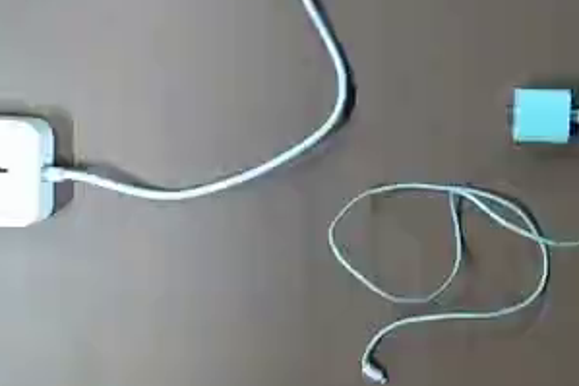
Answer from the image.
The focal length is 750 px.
What width must the gripper clear to close on the small teal charger cube? Give it in inches. Digits only.
1.9

Guess how far the small teal charger cube is from the lens. Give it in inches. Digits only.
23.2

